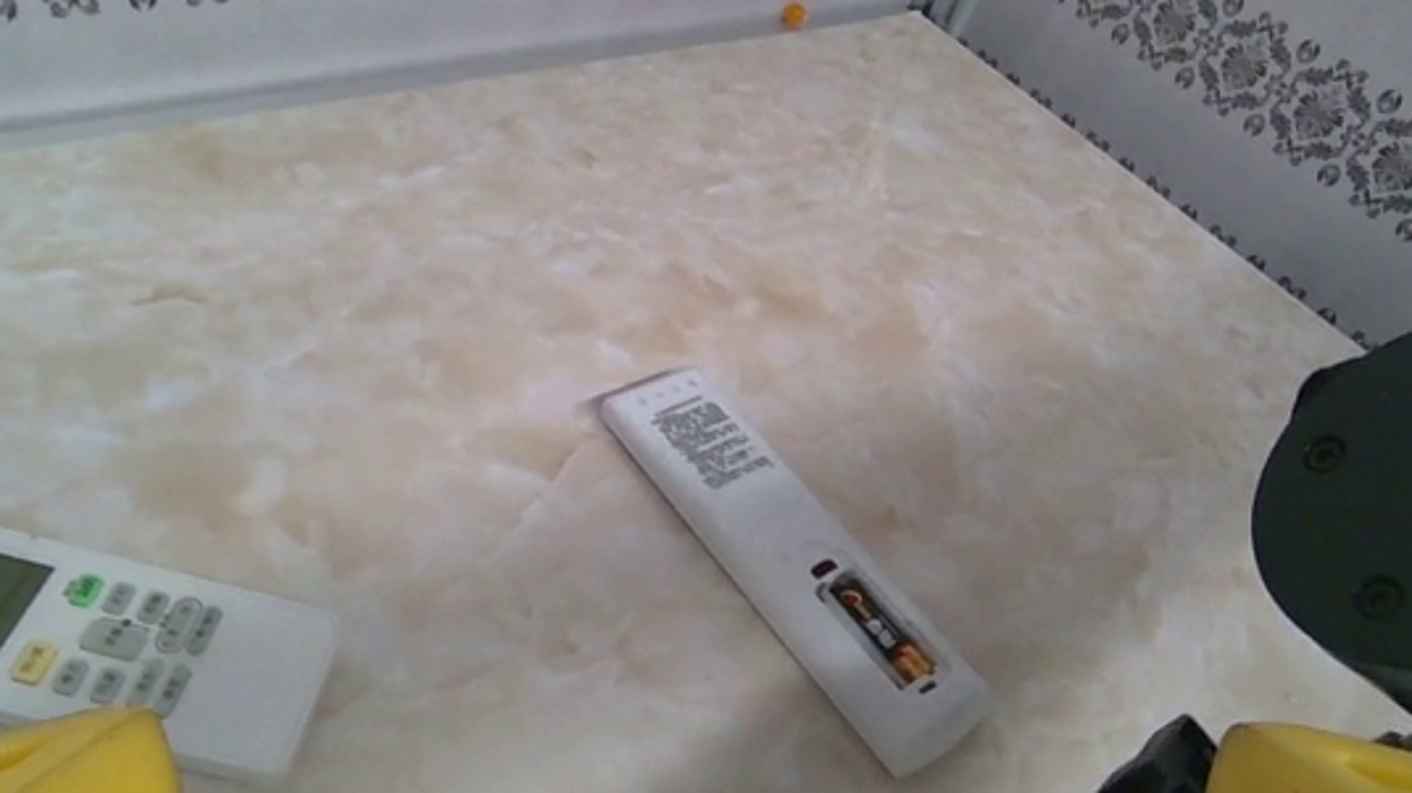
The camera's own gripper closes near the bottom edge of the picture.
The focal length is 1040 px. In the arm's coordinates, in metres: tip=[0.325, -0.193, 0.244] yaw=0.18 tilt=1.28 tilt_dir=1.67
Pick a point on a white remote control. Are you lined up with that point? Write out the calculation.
White remote control: at (1, 625)
Spot straight below the gripper: below the image
Offset right in the image ≈ -0.151 m
Offset up in the image ≈ 0.125 m
Image right, in the arm's axes = (cos(yaw), sin(yaw)) = (cos(0.18), sin(0.18)) = (0.984, 0.179)
Image up, in the arm's axes = (-sin(yaw), cos(yaw)) = (-0.179, 0.984)
Move = offset right · image right + offset up · image up = -0.151 · (0.984, 0.179) + 0.125 · (-0.179, 0.984) = (-0.171, 0.096) m
Goal = tip + move = (0.325, -0.193) + (-0.171, 0.096) = (0.154, -0.097) m
Distance to move = √((-0.171)² + 0.096²) = 0.196 m
Lined up (within 0.02 m)? 0.196 ≥ 0.02, so no
